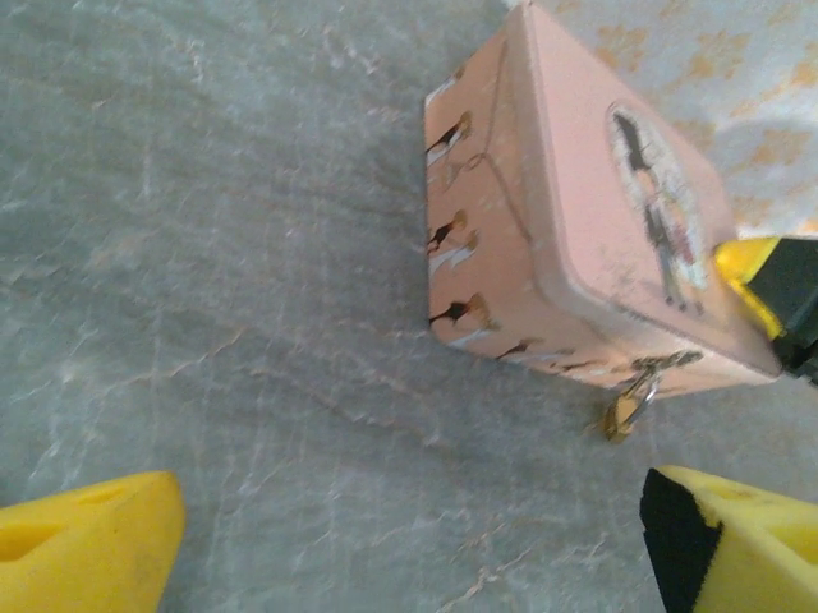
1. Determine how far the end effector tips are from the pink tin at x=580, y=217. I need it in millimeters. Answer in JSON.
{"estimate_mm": 170}
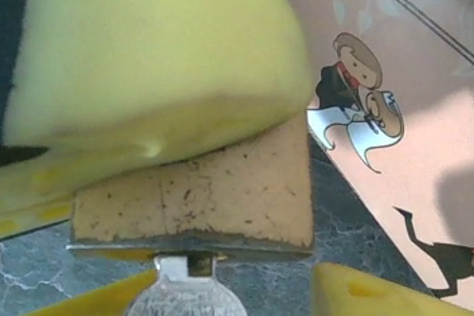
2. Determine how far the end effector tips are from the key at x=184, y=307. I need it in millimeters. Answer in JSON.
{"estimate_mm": 32}
